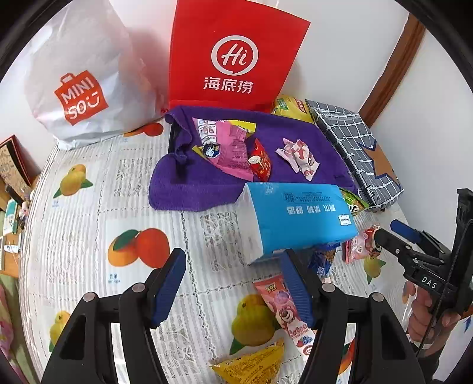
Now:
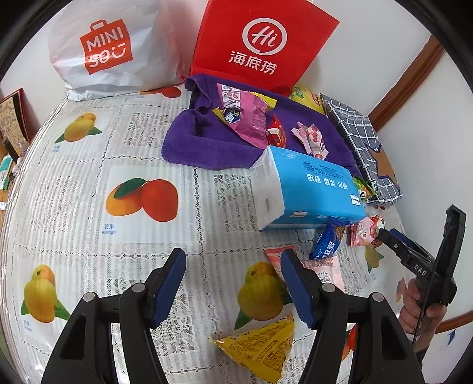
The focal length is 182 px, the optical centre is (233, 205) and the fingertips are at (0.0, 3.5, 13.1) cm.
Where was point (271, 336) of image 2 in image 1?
[258, 362]
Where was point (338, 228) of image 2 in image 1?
[327, 253]
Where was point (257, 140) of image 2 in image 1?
[240, 170]
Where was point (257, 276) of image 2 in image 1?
[248, 307]
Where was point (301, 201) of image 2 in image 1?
[281, 239]
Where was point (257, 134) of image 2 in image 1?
[239, 165]
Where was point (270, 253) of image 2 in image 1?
[259, 286]
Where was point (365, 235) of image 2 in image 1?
[360, 249]
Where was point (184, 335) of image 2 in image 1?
[186, 362]
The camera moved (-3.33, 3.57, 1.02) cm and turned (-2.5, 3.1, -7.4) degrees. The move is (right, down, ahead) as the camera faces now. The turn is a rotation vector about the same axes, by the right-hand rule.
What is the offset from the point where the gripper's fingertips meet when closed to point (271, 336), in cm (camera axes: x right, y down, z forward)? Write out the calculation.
Same point in image 1: (258, 362)
Lens distortion: too large to triangulate
Estimated depth ~ 12.0 cm
Right of the camera ~ 3.2 cm
Down from the camera ~ 10.9 cm
Offset = (right, down, depth) - fingertips = (3.2, 10.9, 12.0) - (0.0, 3.5, 13.1) = (3.2, 7.4, -1.1) cm
Would closing now pinch that exact spot? no
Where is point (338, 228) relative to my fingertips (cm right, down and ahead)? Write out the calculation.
Same point in image 1: (327, 253)
Lens distortion: too large to triangulate
Estimated depth ~ 20.5 cm
Right of the camera ~ 13.6 cm
Down from the camera ~ 3.0 cm
Offset = (right, down, depth) - fingertips = (13.6, 3.0, 20.5) - (0.0, 3.5, 13.1) = (13.6, -0.5, 7.4) cm
Would closing now pinch that exact spot? no
